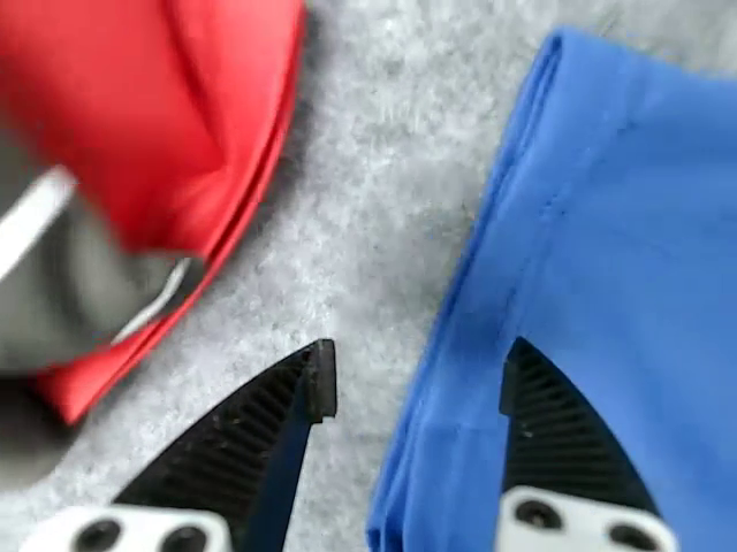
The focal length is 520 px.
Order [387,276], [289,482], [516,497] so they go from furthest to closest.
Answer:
[387,276] → [289,482] → [516,497]

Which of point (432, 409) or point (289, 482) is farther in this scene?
point (432, 409)

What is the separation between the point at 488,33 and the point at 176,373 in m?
0.113

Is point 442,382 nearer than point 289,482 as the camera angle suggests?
No

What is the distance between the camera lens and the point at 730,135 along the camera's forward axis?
11.1 centimetres

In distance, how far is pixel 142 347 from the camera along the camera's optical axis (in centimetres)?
11.6

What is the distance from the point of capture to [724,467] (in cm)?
15.3

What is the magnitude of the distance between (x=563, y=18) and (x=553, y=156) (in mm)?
28

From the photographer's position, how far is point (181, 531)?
71 mm

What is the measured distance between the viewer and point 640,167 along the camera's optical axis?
117mm

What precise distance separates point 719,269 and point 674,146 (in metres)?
0.036

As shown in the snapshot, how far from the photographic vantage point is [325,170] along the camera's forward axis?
120mm

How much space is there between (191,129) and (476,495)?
13.0 centimetres

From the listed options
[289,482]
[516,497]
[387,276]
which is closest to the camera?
[516,497]

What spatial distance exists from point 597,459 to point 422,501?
0.269 ft

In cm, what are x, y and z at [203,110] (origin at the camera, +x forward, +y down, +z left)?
(10.8, -3.2, 3.1)

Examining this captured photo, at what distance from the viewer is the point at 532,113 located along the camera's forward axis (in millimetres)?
110

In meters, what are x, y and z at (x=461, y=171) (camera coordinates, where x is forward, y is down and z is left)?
(0.120, -0.022, -0.025)

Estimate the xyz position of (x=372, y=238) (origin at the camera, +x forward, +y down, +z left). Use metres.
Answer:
(0.127, -0.007, -0.005)

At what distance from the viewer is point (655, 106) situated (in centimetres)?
10.7

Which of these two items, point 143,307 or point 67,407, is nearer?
point 143,307

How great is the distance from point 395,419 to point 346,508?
0.038m

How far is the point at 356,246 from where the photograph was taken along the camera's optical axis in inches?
5.02
